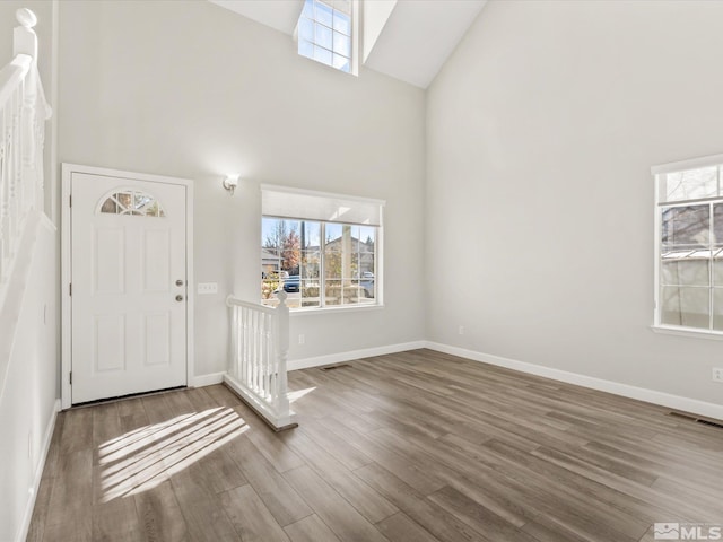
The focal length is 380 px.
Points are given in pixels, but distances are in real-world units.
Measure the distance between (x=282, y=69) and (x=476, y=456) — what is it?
4.63 meters

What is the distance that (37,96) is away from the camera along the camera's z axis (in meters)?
2.51

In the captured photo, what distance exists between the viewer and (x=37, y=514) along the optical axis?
77.0 inches

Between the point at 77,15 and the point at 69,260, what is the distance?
2.26m

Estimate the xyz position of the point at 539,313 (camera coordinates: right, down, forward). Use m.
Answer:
(2.13, 0.51, 4.50)

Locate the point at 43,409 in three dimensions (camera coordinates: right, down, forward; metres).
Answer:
(-2.15, 0.93, 2.54)

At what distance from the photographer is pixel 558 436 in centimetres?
285

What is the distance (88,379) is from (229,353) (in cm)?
129

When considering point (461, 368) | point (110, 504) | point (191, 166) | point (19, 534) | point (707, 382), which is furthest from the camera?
point (461, 368)

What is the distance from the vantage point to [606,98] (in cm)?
388

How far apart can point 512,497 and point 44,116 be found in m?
3.97

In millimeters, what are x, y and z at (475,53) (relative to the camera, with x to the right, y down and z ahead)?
(1581, -3029, 5238)

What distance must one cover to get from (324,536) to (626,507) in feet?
5.28

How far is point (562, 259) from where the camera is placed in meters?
4.28

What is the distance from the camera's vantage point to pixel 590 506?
2020 mm

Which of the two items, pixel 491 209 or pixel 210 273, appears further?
pixel 491 209

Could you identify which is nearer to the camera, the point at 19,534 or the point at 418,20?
the point at 19,534

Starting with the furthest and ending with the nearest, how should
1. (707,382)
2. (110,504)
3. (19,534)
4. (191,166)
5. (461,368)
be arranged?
1. (461,368)
2. (191,166)
3. (707,382)
4. (110,504)
5. (19,534)

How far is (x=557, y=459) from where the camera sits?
99.1 inches

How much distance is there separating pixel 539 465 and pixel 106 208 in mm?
4201

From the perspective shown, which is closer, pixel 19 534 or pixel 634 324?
pixel 19 534

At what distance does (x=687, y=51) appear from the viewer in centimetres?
335

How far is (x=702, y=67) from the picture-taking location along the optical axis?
3.27 metres
